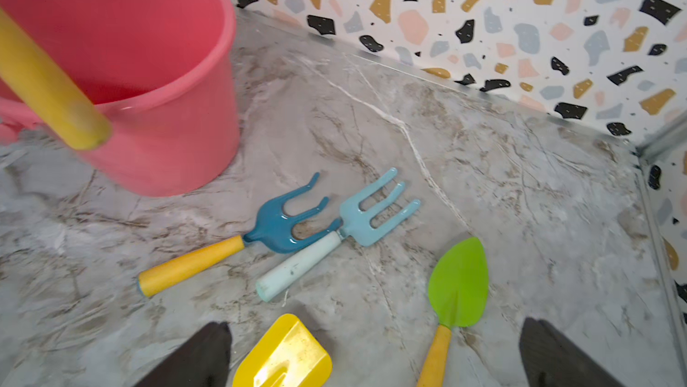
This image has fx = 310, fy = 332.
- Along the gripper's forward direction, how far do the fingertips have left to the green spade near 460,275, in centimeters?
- About 22.3 centimeters
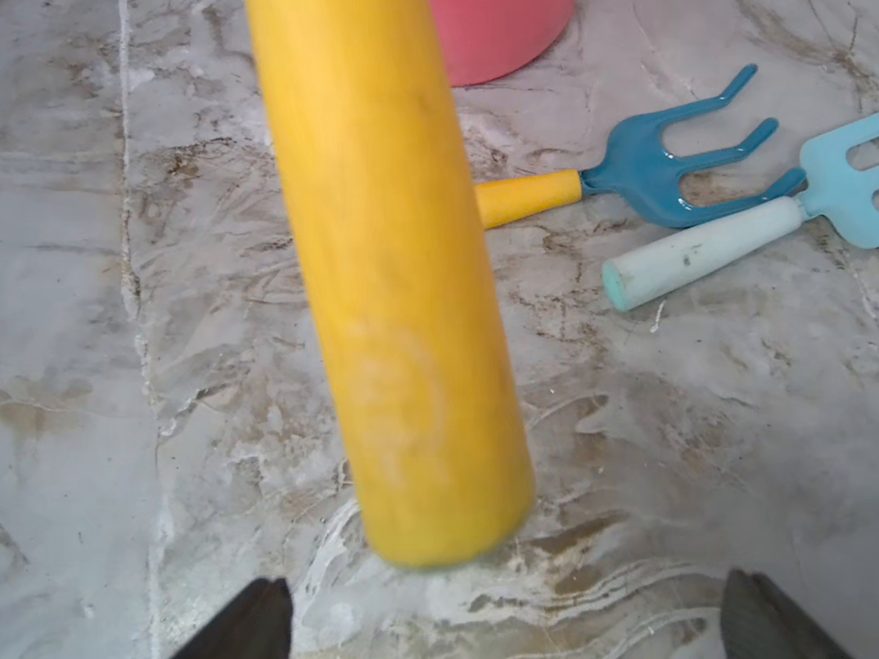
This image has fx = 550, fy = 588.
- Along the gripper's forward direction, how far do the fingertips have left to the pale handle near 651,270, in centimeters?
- About 17.9 centimeters
